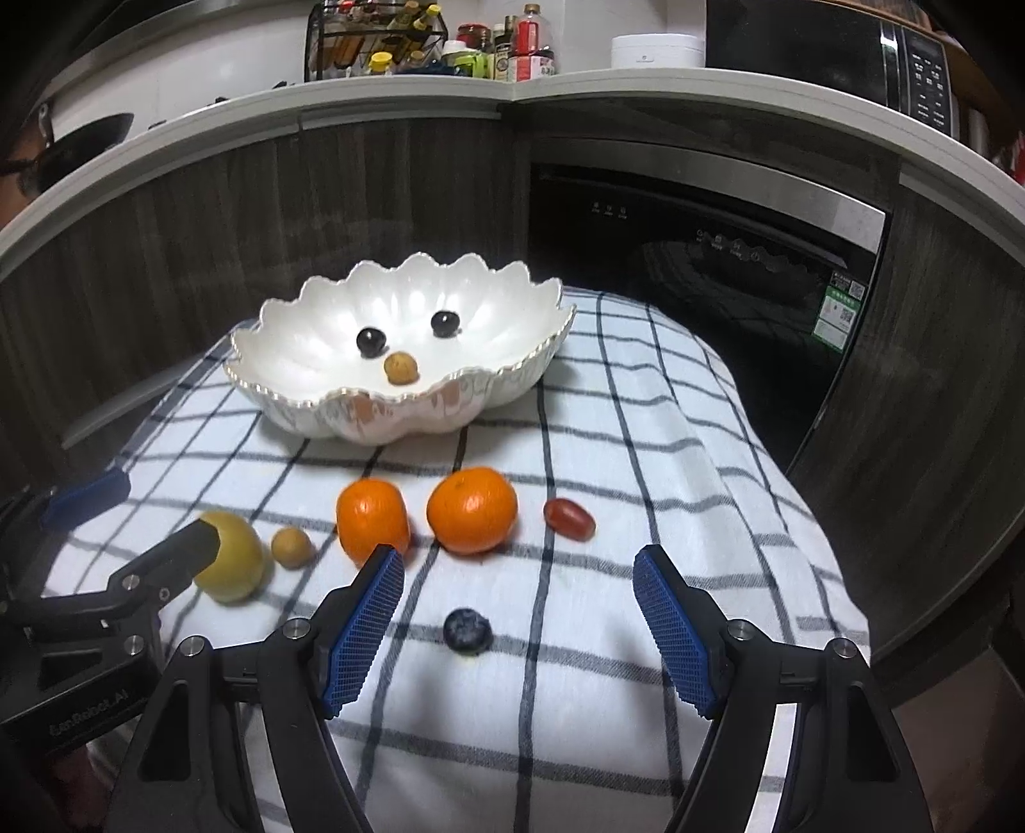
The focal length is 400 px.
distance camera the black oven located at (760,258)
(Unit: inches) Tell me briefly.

Its depth is about 15 inches.

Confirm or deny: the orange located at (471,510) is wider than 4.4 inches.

No.

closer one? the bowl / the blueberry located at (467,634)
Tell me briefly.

The blueberry, by the look of it.

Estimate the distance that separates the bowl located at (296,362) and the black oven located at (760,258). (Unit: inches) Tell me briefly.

Just about 20 inches.

